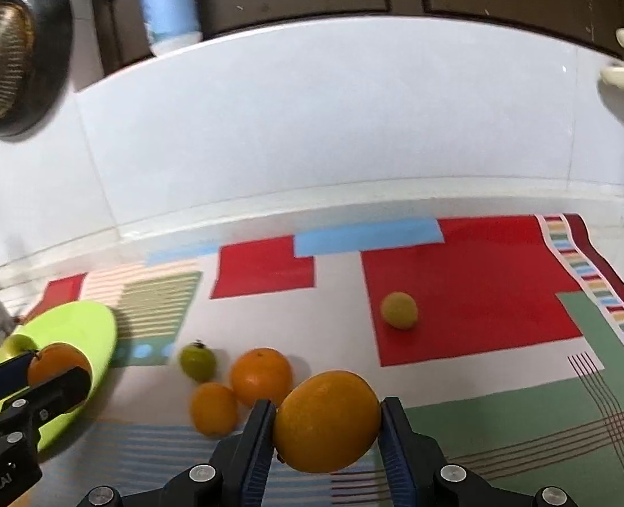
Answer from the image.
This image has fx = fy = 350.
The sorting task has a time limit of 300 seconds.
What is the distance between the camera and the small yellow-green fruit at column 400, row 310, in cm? 25.8 centimetres
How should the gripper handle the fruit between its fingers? Hold it gently but firmly so it neither bruises nor slips out.
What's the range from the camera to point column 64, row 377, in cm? 13.1 centimetres
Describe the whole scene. A black two-fingered gripper is at a round orange fruit above a surface with a colourful patterned covering. Several other small fruits lie around, and some are on a bright green plate at the left. A white wall stands behind them.
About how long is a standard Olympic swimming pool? An Olympic swimming pool is 50 metres long.
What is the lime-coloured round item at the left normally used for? Holding or serving food
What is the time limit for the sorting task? 300 seconds
